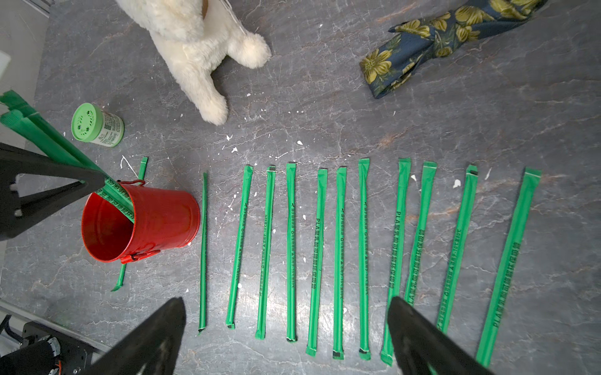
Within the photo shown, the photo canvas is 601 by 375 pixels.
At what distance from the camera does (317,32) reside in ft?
1.079

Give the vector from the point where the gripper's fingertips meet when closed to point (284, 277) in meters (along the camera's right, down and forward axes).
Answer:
(-0.008, 0.072, 0.212)

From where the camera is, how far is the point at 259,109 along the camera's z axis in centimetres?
34.5

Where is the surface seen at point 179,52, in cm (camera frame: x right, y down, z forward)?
(-14.0, -16.1, 26.9)

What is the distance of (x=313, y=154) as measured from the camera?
12.29 inches

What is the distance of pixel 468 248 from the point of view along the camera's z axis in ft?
0.818

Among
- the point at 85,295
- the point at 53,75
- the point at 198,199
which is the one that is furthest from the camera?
the point at 53,75

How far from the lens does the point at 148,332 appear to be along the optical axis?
65 millimetres

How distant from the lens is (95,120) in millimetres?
377

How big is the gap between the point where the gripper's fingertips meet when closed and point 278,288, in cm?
23.0

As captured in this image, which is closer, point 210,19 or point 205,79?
point 210,19

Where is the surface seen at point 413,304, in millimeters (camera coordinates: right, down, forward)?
(152, 134, 257)

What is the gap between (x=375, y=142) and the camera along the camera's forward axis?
0.290 m

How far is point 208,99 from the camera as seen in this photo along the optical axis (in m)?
0.329

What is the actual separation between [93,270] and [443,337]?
1.858ft

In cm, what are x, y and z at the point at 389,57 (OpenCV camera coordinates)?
(12.9, -15.6, 27.1)

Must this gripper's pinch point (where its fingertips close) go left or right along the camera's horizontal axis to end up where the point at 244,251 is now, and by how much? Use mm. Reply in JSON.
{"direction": "left", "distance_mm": 71}

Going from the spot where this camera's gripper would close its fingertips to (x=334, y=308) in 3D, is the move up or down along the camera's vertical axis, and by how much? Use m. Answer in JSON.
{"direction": "down", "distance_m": 0.102}

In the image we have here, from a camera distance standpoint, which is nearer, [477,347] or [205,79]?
[477,347]

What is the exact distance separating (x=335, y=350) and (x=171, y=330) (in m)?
0.274

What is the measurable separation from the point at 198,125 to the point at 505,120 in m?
0.440

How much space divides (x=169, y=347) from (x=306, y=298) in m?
0.251

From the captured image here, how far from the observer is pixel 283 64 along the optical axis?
340 mm

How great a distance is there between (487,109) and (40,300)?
86.0 centimetres

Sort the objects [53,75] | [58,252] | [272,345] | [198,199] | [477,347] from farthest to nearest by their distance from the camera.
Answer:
[53,75] > [58,252] > [198,199] > [272,345] > [477,347]

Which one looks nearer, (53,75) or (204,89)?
(204,89)

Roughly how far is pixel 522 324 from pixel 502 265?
0.195 feet
